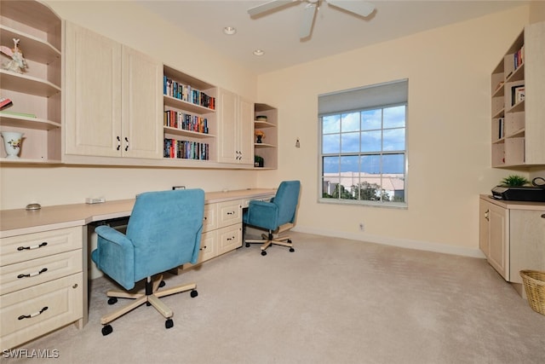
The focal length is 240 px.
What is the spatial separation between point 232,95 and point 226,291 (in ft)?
8.93

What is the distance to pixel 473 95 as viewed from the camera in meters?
3.04

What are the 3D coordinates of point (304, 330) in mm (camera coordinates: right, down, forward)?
(218, 1011, 1622)

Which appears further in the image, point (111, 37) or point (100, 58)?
point (111, 37)

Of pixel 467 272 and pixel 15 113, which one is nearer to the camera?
pixel 15 113

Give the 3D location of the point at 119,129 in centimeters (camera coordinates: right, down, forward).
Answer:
(-146, -50, 227)

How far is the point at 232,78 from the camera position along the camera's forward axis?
4.19 meters

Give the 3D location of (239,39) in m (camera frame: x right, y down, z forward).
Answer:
(-0.49, -2.11, 3.52)

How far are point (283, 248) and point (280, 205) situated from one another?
2.24 ft

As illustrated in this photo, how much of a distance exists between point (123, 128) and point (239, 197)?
1542 mm

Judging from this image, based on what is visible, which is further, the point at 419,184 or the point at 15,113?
the point at 419,184

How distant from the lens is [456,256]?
3.09m

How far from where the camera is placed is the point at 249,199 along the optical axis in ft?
11.3

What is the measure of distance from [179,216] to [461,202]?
11.4 feet

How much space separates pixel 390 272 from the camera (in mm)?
2590

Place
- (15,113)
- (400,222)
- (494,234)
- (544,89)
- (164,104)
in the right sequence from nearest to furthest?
1. (15,113)
2. (544,89)
3. (494,234)
4. (164,104)
5. (400,222)

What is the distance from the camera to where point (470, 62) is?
10.0 ft

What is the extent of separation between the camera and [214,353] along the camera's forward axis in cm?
142

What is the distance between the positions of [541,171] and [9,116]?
15.6 ft

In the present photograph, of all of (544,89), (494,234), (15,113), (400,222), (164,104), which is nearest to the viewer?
(15,113)

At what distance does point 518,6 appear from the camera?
281 centimetres

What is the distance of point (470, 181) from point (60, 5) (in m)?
4.85

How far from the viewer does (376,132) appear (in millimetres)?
3785
